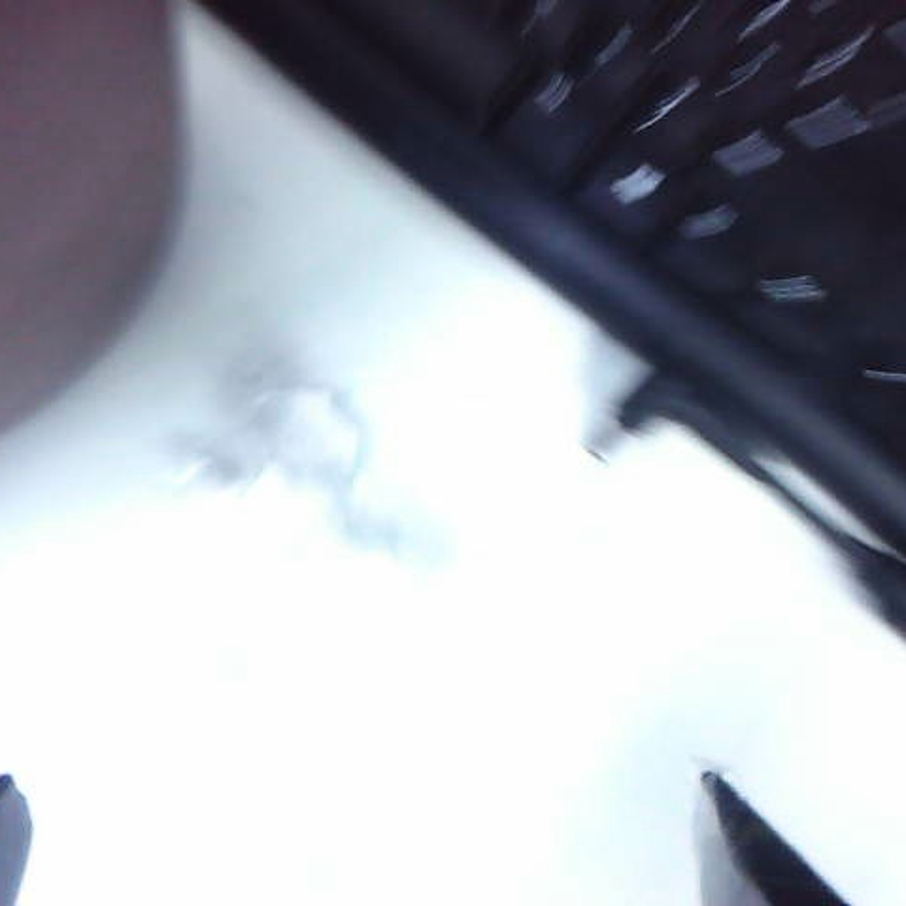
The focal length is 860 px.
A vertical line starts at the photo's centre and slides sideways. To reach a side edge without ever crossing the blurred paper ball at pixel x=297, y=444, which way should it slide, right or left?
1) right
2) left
1) right
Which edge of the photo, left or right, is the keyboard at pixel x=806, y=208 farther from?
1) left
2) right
1) left
